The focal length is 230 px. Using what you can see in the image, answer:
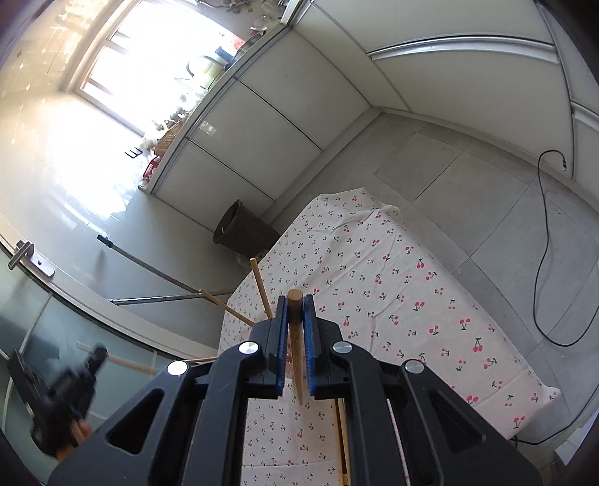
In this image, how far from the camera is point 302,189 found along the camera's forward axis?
4.450ft

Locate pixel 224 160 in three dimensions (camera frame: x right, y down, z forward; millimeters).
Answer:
(-389, -469, 1152)

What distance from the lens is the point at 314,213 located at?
1.979 ft

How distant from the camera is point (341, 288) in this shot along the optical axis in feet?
1.36

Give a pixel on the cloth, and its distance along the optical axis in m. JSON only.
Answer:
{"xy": [318, 433], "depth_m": 0.277}

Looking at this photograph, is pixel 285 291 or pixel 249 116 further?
pixel 249 116

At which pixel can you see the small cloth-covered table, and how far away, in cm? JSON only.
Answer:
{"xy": [411, 284], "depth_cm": 31.0}

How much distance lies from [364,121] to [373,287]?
1.15m

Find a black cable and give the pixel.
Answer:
[547,243]

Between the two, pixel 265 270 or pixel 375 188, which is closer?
pixel 265 270

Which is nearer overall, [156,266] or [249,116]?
[156,266]

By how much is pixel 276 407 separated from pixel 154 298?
0.56 m

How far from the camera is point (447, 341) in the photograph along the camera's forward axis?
0.739ft

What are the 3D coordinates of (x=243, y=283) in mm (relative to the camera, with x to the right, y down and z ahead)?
(-166, 118, 720)

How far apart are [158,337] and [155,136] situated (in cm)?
160.1

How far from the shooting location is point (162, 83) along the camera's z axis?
123.5 centimetres

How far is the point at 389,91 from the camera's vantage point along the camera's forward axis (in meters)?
0.78

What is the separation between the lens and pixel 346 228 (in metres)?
0.48

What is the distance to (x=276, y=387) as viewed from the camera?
6.1 centimetres

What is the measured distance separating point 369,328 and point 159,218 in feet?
3.90
